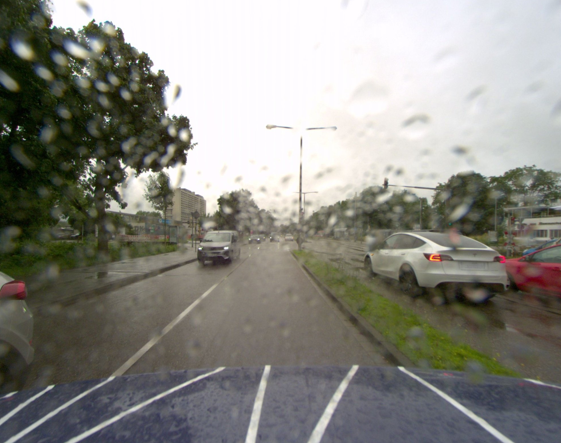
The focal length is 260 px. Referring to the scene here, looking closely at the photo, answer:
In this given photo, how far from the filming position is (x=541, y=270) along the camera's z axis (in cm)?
621

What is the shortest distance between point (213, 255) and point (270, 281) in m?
5.16

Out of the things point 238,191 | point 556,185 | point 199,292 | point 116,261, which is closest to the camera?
point 199,292

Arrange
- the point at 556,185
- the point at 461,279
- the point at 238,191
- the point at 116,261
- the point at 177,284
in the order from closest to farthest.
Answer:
the point at 461,279 → the point at 177,284 → the point at 116,261 → the point at 238,191 → the point at 556,185

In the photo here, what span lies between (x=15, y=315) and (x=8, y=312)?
0.05 m

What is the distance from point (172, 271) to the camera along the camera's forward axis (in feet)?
39.0

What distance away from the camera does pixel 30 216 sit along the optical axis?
2659 cm

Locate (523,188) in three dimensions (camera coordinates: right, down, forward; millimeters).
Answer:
(60041, -8119, 68775)

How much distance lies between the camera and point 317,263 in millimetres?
12495

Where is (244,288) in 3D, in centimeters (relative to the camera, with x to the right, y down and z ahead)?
(-116, 206, 780)

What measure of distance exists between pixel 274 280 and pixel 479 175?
8308cm

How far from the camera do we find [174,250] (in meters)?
21.6

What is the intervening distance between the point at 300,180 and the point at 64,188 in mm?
14800

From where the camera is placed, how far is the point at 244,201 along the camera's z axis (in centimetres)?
5928

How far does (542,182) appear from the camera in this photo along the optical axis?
6718cm

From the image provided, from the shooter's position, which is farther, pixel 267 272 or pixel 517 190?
pixel 517 190

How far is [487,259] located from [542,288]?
88.1 inches

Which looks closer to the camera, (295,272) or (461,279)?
(461,279)

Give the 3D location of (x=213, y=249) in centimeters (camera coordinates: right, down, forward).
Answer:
(-348, 144, 1293)

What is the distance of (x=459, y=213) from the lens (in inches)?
2818

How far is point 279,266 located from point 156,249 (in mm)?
10907

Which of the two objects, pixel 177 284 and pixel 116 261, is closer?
pixel 177 284

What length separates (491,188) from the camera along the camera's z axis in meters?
65.7
